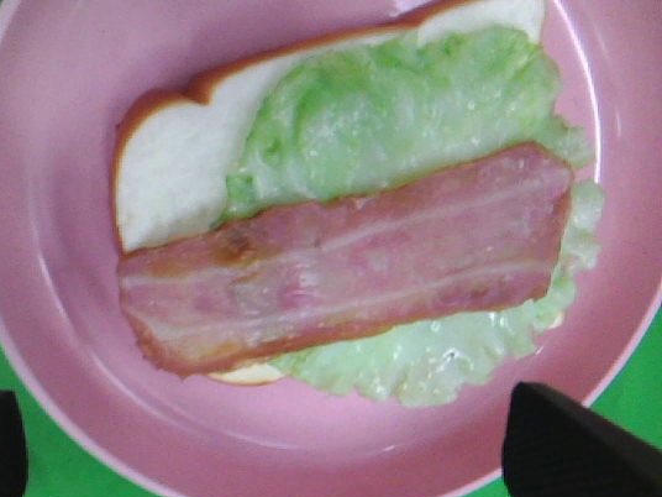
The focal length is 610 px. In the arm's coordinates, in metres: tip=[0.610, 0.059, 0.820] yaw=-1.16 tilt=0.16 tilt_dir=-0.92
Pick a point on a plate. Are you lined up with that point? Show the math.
Plate: at (284, 454)
Spot straight below the gripper: (228, 314)
Gap right in the image ≈ 0.021 m
Gap up in the image ≈ -0.059 m
Image right, in the arm's axes = (cos(yaw), sin(yaw)) = (cos(-1.16), sin(-1.16)) = (0.399, -0.917)
Image up, in the arm's axes = (-sin(yaw), cos(yaw)) = (0.917, 0.399)
Move = gap right * image right + gap up * image up = 0.021 * (0.399, -0.917) + (-0.059) * (0.917, 0.399) = (-0.046, -0.043) m
New position = tip + move = (0.610, 0.059) + (-0.046, -0.043) = (0.564, 0.016) m
Distance to move = sqrt((-0.046)^2 + (-0.043)^2) = 0.063 m
Lined up (within 0.02 m)? 0.063 >= 0.02, so no
